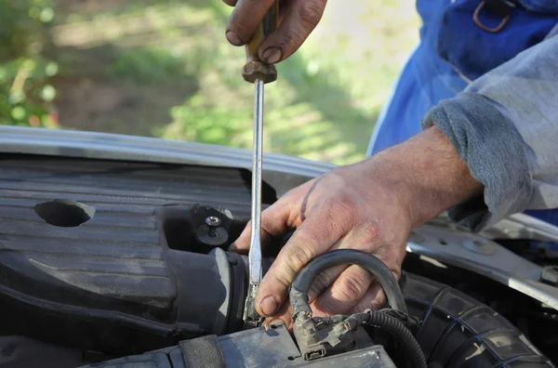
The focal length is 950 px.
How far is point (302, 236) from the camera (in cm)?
68.7
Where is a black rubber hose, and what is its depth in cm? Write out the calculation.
Position in the image: (342, 259)
Endpoints: (293, 282), (394, 276)
Span in pixels = √((394 - 293)² + (282 - 276)²) = 101 px
Physical span ≈ 7.1 cm
Distance from the camera = focal length · physical span / span in pixels = 950 · 7.1 / 101 = 66.8 cm
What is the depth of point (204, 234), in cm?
75.0
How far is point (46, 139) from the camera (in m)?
0.816
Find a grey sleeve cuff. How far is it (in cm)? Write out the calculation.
Position in the image: (485, 157)
Endpoints: (463, 92), (504, 216)
Span in pixels = √((504 - 463)² + (216 - 92)²) = 131 px
Physical span ≈ 10.3 cm
Distance from the camera = focal length · physical span / span in pixels = 950 · 10.3 / 131 = 74.7 cm
